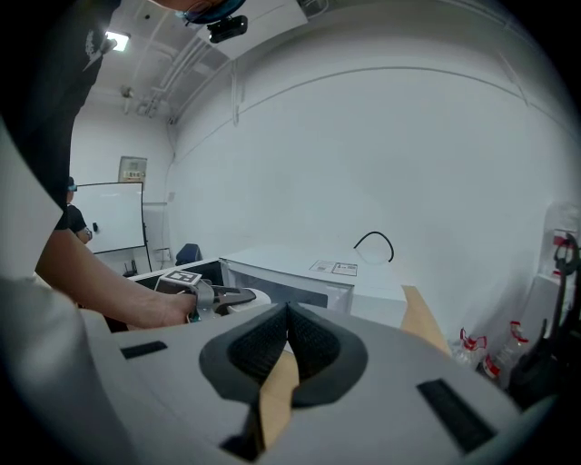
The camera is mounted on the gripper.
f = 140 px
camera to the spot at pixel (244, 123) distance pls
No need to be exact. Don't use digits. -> Ninety-seven centimetres.
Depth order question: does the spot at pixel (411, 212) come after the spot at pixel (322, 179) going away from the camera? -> Nope.
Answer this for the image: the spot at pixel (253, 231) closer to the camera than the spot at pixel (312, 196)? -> Nope.
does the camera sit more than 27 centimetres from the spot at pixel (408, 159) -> Yep.
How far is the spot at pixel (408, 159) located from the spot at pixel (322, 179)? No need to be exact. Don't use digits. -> Forty-eight centimetres.
